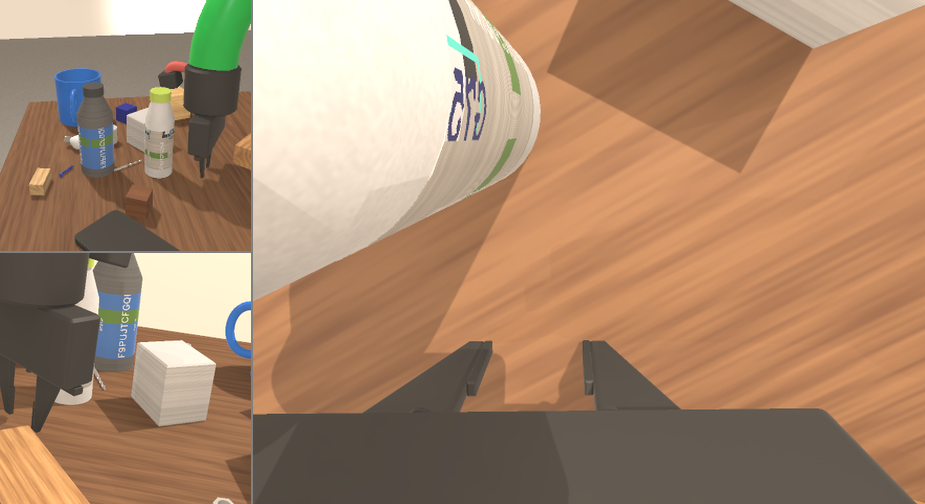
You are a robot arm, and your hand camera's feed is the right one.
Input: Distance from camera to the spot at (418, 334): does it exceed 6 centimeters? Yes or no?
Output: Yes
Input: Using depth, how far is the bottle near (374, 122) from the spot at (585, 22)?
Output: 9.9 centimeters
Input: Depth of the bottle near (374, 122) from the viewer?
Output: 3.1 centimeters
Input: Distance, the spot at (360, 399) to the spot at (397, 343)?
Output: 2.5 centimeters
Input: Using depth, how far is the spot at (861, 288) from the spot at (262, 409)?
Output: 19.5 centimeters
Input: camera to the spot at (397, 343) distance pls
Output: 13.9 centimeters
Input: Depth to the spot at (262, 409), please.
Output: 14.5 centimeters
